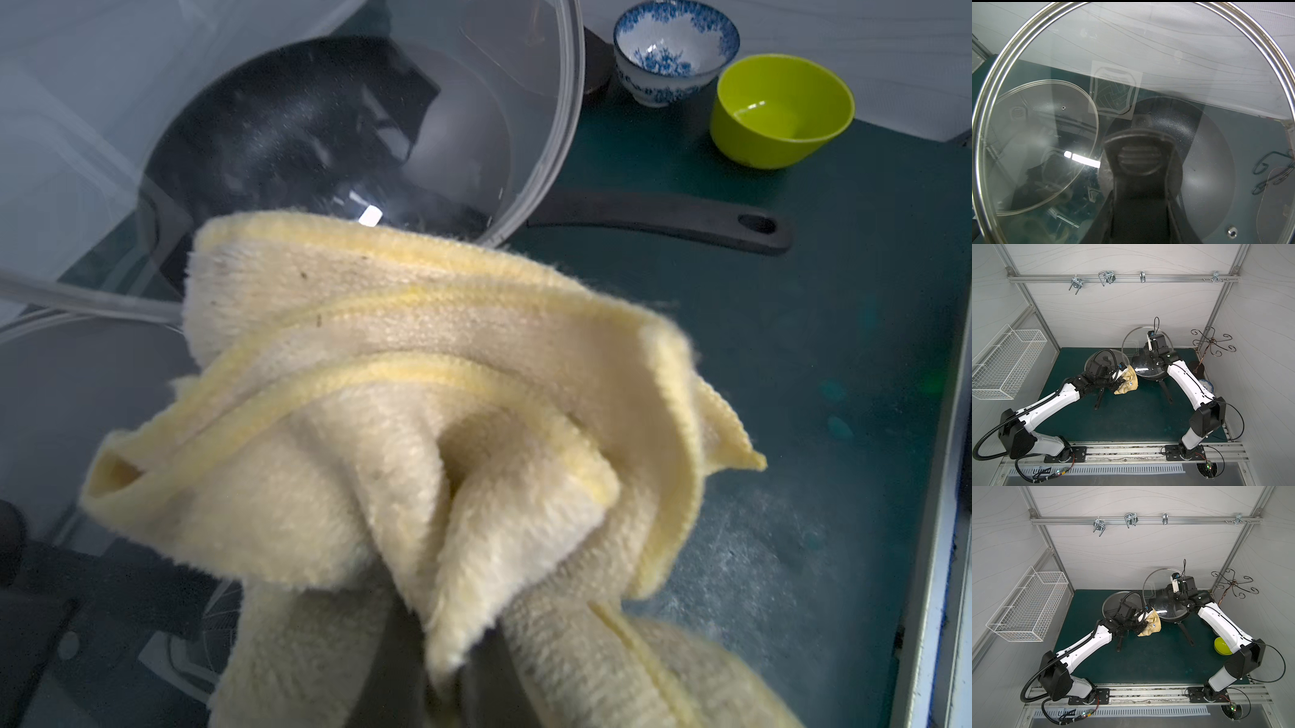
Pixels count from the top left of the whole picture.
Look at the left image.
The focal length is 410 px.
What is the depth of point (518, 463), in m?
0.070
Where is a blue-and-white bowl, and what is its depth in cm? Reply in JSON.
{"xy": [676, 48], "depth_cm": 41.5}
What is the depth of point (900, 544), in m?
0.268
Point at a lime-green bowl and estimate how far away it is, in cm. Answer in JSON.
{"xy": [779, 112], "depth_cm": 38.9}
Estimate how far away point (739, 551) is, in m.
0.274
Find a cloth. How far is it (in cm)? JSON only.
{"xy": [432, 409], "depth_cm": 7.4}
